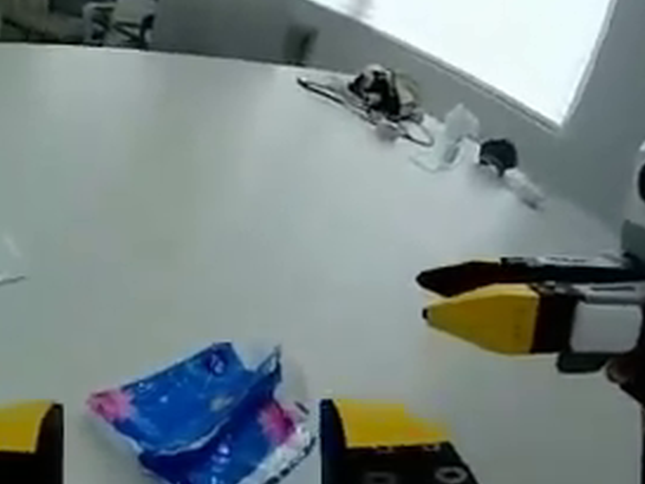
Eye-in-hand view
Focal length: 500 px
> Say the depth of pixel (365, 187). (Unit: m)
It's about 0.82 m away.
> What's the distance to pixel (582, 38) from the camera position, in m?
I'd say 1.83 m.
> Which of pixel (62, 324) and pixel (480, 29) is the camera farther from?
I'd go with pixel (480, 29).
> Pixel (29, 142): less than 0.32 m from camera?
No.
